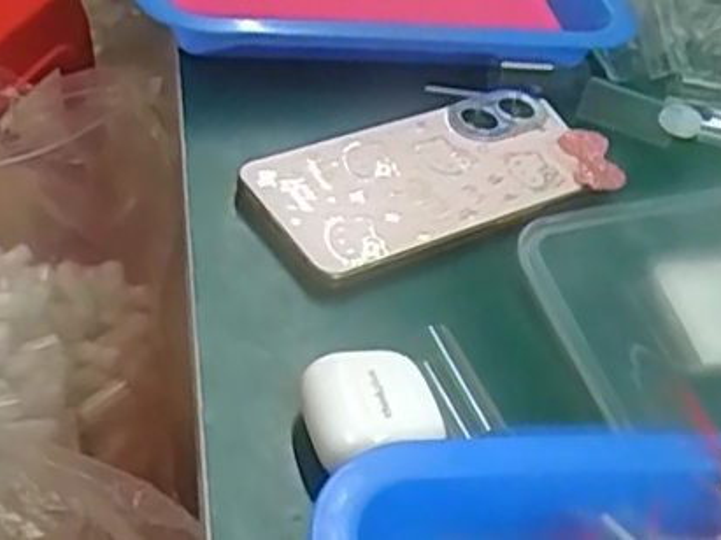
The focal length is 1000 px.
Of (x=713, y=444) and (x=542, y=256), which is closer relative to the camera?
(x=713, y=444)

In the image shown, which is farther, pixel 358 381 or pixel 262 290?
pixel 262 290

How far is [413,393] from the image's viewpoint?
13.27 inches

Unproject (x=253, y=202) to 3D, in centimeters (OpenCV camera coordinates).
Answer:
(-4.5, -2.9, 42.4)

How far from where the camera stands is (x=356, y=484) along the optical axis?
293 mm

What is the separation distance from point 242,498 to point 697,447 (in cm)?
14.7

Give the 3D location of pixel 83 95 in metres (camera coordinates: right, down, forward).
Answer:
(-0.248, -0.156, 0.891)

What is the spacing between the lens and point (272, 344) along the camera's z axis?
0.38 meters

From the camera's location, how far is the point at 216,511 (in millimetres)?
319

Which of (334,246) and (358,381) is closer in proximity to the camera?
(358,381)

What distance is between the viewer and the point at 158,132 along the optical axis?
82.4cm

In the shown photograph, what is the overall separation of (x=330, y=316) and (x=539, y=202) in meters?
0.12

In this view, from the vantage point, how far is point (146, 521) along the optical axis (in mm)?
611

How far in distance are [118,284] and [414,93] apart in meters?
0.48

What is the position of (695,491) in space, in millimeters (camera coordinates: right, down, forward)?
(107, 71, 322)

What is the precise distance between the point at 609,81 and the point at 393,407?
28.0cm

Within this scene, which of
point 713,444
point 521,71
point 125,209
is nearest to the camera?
point 713,444

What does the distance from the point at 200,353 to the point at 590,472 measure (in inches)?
5.57

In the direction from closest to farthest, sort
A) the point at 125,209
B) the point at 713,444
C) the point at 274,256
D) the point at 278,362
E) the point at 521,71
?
the point at 713,444 < the point at 278,362 < the point at 274,256 < the point at 521,71 < the point at 125,209

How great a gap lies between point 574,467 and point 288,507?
9.2cm

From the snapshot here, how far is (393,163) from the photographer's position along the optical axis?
1.468 ft

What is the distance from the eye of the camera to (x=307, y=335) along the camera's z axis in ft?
1.26

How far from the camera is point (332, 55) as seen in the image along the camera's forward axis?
0.49m
